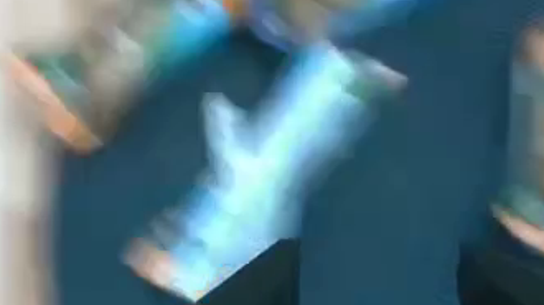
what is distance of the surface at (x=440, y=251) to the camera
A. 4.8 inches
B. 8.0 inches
B.
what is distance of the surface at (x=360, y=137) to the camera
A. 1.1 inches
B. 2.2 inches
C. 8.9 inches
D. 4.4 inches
C.
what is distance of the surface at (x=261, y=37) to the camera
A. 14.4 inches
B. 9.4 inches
B.
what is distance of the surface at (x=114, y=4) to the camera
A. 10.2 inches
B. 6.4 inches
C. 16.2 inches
A.
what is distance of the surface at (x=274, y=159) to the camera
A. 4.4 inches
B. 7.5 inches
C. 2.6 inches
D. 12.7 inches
B.
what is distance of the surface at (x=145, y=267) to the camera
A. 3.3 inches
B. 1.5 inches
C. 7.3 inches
C.
